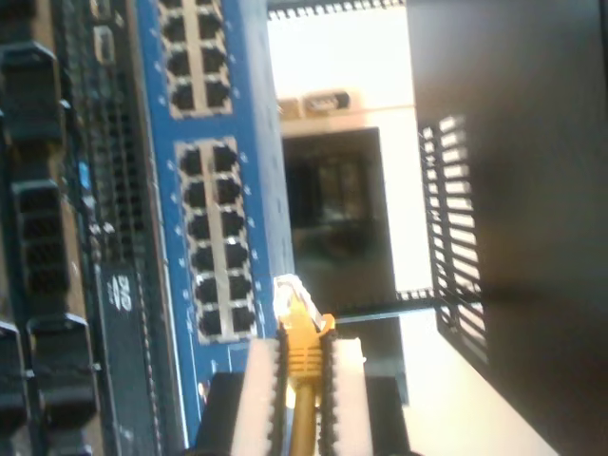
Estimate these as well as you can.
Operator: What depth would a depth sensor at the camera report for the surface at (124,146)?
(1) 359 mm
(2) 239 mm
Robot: 2
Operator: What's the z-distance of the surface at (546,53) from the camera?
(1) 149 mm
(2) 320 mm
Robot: 2
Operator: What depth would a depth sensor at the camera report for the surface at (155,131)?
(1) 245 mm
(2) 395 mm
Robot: 1
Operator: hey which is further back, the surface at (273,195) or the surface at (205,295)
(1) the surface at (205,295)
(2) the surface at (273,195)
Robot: 2
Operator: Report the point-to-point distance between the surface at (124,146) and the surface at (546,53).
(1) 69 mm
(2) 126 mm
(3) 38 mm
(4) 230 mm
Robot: 4
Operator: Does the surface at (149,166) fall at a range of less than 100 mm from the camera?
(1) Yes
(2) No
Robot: 2
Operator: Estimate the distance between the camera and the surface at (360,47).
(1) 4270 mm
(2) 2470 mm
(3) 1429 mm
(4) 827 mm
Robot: 4
